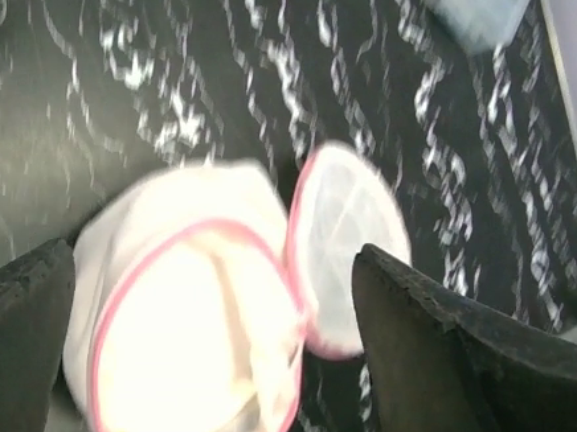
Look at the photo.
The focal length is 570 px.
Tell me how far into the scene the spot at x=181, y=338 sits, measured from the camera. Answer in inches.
14.0 in

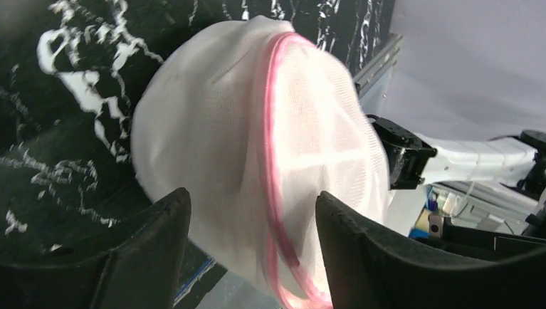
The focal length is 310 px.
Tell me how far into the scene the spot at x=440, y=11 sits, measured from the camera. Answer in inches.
22.0 in

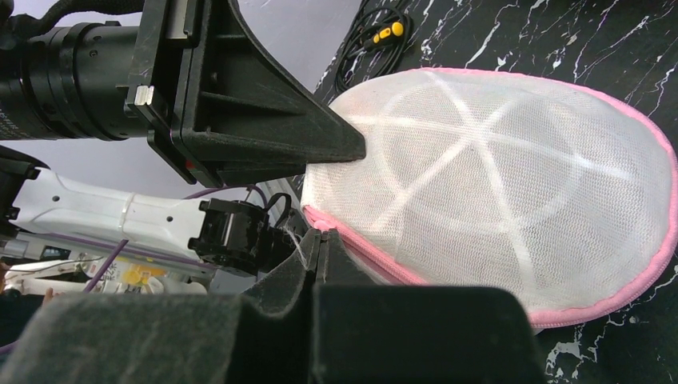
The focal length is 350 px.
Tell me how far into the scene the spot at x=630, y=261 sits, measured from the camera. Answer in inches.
5.2 in

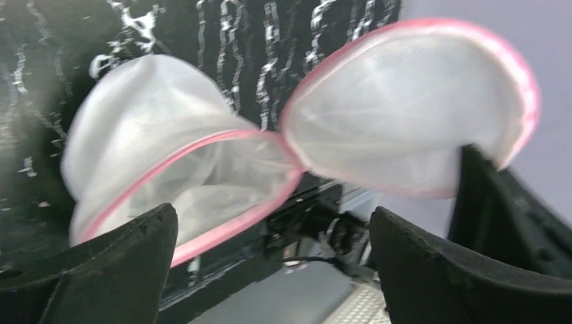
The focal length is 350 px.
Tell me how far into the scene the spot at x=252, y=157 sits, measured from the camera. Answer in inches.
11.8 in

